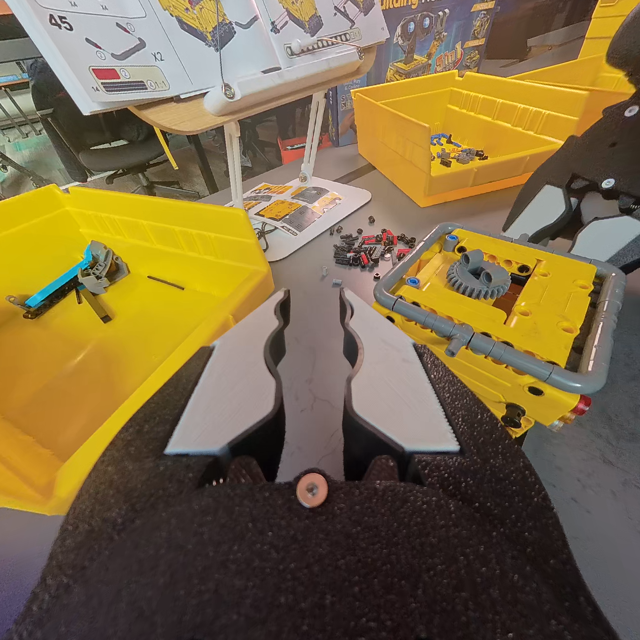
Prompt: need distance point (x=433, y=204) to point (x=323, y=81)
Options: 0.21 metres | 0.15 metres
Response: 0.21 metres

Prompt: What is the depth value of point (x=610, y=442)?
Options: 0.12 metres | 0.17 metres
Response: 0.17 metres

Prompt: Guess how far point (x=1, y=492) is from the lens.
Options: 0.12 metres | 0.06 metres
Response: 0.12 metres

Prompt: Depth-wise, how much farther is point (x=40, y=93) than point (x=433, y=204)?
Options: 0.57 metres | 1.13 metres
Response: 1.13 metres

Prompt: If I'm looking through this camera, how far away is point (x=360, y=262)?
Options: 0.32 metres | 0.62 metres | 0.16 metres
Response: 0.32 metres

